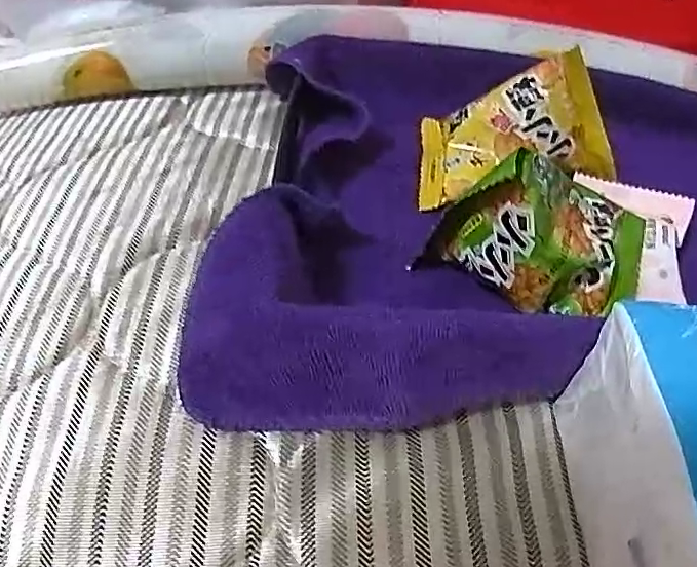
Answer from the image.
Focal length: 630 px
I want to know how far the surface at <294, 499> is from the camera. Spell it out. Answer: Seventeen centimetres.
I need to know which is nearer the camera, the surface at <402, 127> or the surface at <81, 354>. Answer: The surface at <81, 354>.
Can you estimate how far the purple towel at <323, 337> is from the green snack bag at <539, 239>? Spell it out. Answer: Seven centimetres.
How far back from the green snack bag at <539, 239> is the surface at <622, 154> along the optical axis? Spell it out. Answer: Thirteen centimetres.
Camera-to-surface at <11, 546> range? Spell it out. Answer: Sixteen centimetres.
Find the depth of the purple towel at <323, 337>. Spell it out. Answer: Seventeen centimetres.
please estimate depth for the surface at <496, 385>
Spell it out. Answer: Eighteen centimetres.
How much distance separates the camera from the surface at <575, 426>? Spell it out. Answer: Seventeen centimetres.
